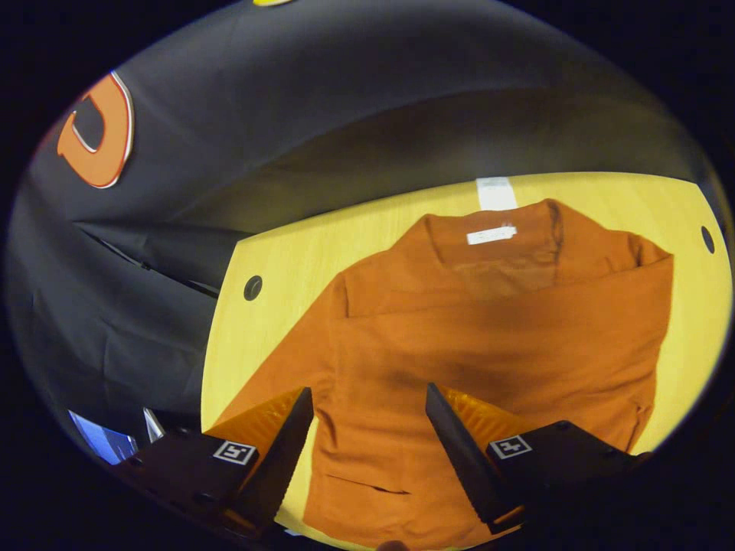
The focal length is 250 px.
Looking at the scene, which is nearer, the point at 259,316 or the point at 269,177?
the point at 269,177

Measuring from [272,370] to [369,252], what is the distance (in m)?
0.247

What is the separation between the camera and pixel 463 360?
0.681 ft

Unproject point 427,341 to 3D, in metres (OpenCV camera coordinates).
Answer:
(0.060, 0.074, 0.231)

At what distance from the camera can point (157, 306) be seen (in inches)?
21.03

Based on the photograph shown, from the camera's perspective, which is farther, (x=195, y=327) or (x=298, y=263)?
(x=195, y=327)

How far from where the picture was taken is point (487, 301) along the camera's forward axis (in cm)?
22.2

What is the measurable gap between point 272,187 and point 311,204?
81 millimetres

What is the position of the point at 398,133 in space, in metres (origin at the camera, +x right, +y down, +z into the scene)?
(0.032, -0.166, 0.213)

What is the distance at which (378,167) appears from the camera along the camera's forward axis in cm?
28.0

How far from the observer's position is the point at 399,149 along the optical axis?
241mm

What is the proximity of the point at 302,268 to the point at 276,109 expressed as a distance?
10.98 inches

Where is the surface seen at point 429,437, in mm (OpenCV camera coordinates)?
(61, 179, 187)

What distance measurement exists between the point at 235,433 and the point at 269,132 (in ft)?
0.918

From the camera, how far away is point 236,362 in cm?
38.3

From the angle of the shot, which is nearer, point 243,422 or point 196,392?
point 243,422

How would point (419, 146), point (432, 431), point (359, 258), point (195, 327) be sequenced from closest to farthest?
point (432, 431) < point (419, 146) < point (359, 258) < point (195, 327)

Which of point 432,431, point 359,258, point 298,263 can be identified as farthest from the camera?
point 298,263

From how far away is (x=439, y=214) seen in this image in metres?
0.318

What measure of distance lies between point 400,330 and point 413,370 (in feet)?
0.162

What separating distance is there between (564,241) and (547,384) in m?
0.170

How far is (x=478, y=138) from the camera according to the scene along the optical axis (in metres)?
0.212

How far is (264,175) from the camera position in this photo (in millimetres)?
274
